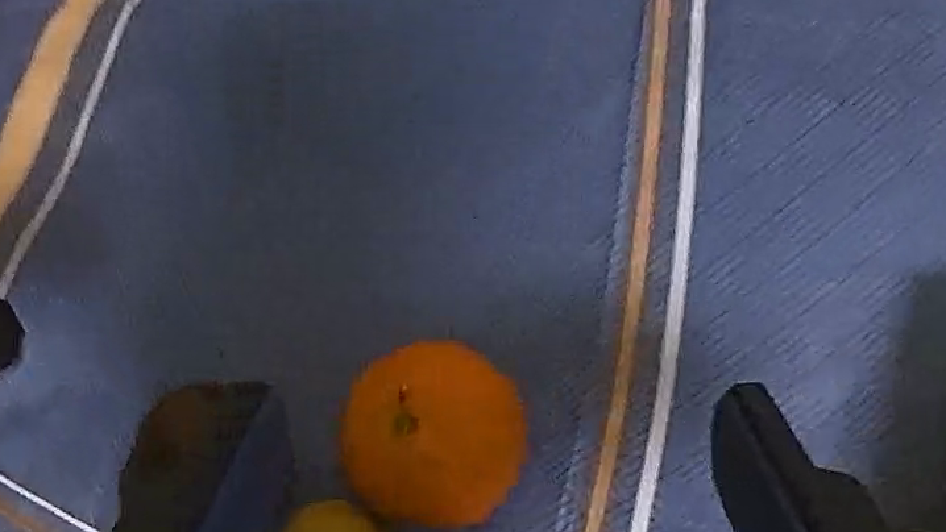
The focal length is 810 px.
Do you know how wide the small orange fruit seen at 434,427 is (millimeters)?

Roughly 37 mm.

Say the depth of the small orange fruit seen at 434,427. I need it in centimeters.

Roughly 14.9 cm.

